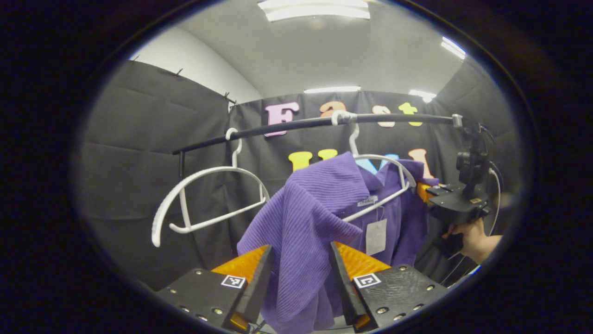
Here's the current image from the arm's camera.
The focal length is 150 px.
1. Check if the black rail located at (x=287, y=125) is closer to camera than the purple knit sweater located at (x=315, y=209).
No
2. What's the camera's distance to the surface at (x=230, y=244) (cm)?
82.1 centimeters
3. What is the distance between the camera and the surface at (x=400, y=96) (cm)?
96.5 centimeters
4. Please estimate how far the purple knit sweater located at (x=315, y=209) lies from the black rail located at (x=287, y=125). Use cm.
18.5 centimeters
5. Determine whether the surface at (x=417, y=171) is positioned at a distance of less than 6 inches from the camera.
No
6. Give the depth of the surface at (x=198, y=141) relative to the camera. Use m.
0.807 meters
